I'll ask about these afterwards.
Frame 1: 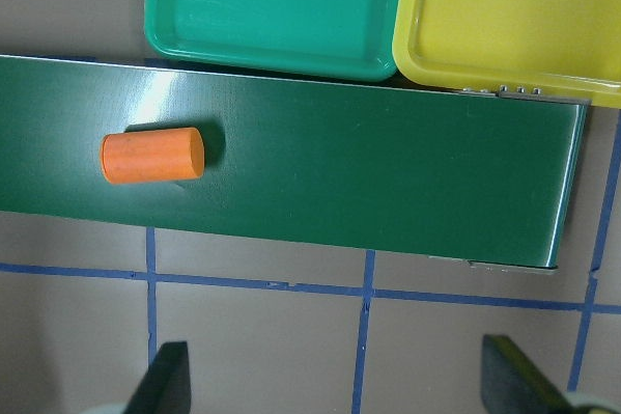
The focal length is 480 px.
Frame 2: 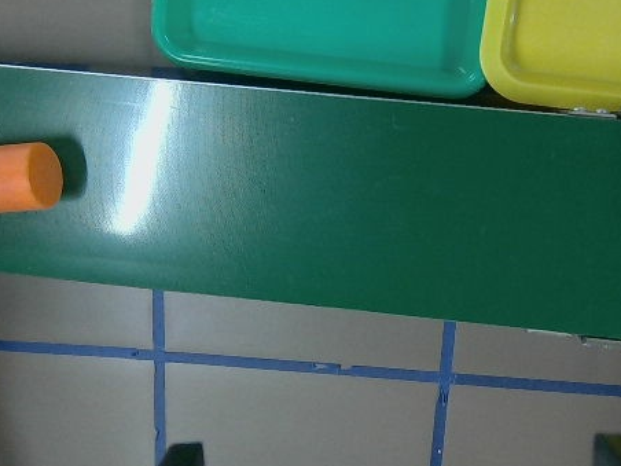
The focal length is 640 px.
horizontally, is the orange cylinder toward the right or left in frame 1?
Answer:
Left
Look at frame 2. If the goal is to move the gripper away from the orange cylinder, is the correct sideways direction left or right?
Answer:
Right
